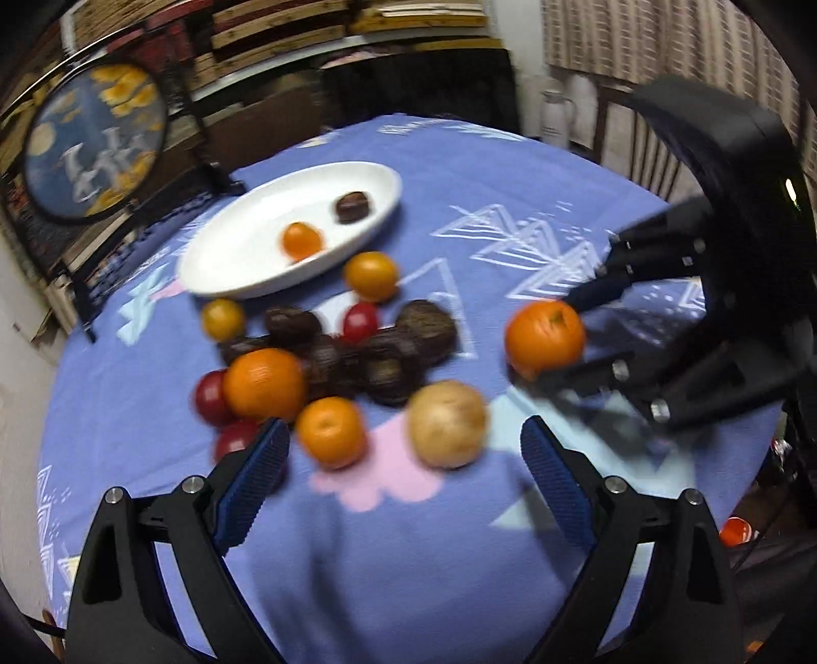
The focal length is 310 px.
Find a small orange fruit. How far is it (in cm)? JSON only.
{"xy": [302, 239], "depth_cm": 24.8}
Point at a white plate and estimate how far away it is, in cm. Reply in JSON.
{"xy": [235, 266], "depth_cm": 29.3}
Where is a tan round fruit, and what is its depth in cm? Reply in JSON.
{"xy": [448, 422], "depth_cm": 13.0}
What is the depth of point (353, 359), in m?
0.17
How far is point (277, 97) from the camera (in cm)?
88.0
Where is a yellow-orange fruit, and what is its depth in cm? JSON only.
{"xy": [370, 276], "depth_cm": 20.7}
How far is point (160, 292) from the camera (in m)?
0.31
